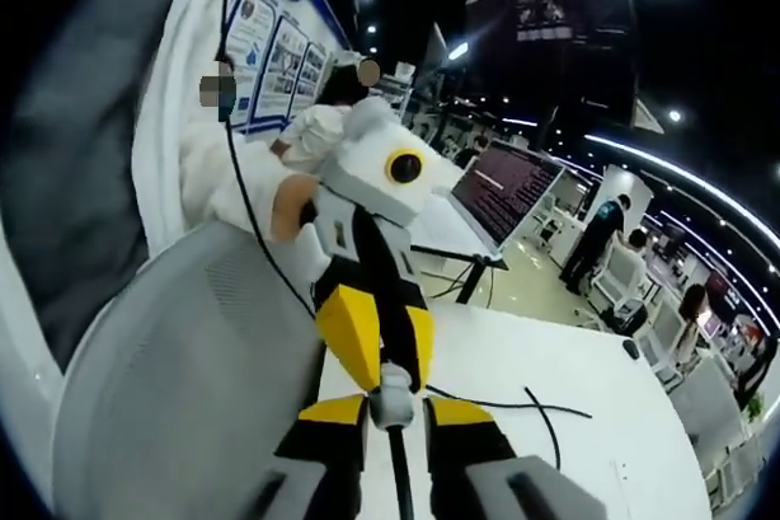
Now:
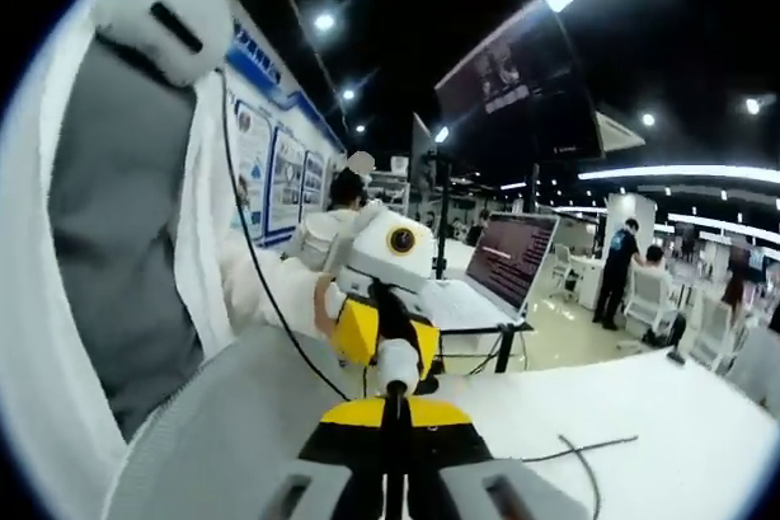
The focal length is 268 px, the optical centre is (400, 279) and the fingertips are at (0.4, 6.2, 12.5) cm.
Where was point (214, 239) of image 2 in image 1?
[178, 123]
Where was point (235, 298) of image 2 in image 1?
[187, 188]
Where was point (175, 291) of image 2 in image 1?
[127, 172]
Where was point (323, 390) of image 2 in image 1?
[287, 300]
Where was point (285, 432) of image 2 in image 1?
[248, 349]
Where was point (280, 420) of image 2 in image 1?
[242, 334]
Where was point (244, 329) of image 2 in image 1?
[196, 225]
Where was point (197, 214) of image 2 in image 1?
[166, 93]
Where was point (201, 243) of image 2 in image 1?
[164, 123]
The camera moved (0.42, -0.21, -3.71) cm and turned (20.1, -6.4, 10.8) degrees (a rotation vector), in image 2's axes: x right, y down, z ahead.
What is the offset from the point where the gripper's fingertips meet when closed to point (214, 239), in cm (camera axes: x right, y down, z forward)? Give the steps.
In image 1: (178, 123)
Lens distortion: too large to triangulate
Estimated depth ≈ 23.7 cm
Right of the camera ≈ -20.1 cm
Down from the camera ≈ -4.4 cm
From the fingertips = (right, down, depth) − fingertips = (-20.1, -4.4, 23.7) − (0.4, 6.2, 12.5) = (-20.5, -10.6, 11.2) cm
Between the fingers? no
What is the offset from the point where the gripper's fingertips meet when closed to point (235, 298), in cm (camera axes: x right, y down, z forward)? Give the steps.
In image 1: (187, 188)
Lens distortion: too large to triangulate
Estimated depth ≈ 27.6 cm
Right of the camera ≈ -19.6 cm
Down from the camera ≈ 2.2 cm
From the fingertips = (right, down, depth) − fingertips = (-19.6, 2.2, 27.6) − (0.4, 6.2, 12.5) = (-20.0, -4.0, 15.1) cm
Between the fingers? no
